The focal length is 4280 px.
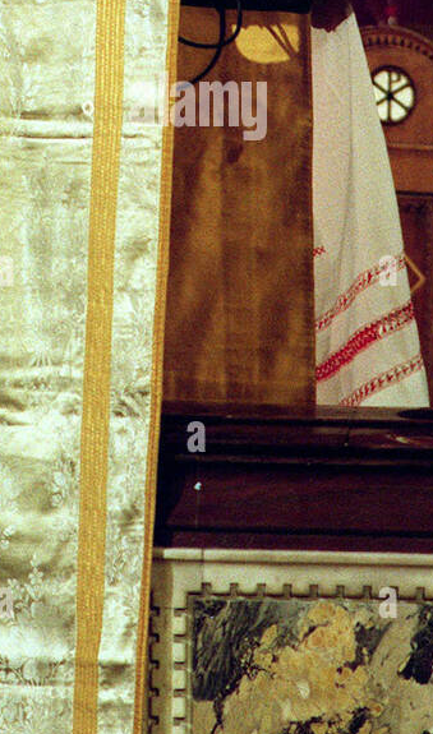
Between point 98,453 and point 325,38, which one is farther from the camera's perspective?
point 325,38

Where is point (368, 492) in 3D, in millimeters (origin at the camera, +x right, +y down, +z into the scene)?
(235, 193, 6643)

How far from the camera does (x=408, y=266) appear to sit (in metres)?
9.48

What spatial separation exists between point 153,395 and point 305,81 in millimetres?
1036

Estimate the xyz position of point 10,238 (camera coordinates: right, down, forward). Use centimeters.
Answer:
(-30, -19, 624)

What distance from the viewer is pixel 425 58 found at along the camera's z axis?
975 cm

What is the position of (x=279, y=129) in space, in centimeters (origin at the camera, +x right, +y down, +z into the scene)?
(10, -39, 695)

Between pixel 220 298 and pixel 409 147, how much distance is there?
9.37ft

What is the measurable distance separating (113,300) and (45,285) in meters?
0.11

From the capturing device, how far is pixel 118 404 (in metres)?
6.18

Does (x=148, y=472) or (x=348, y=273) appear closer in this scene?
(x=148, y=472)

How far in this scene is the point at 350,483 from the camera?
6642mm

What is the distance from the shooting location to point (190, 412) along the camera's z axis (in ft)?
21.6

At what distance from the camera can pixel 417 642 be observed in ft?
21.6

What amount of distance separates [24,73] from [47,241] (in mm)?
250

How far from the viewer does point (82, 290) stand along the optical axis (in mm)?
6192

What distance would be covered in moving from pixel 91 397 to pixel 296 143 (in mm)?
910

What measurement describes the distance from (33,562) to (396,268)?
5.02 feet

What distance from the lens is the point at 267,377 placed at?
6915 mm

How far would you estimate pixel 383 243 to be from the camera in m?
7.61
